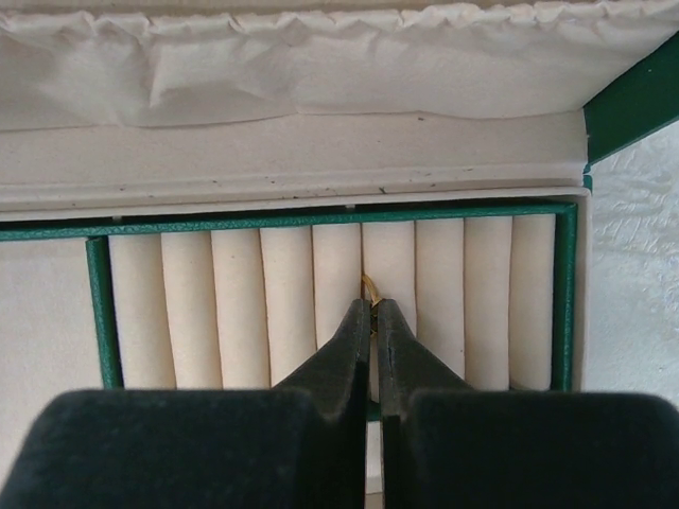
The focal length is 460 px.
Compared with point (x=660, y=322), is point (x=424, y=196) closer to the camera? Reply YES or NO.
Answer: YES
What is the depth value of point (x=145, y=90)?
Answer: 107 mm
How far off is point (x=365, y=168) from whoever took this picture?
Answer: 136 mm
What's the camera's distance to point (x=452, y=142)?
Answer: 135 mm
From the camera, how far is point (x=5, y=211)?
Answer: 135 mm
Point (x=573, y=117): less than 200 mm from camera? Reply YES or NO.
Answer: YES
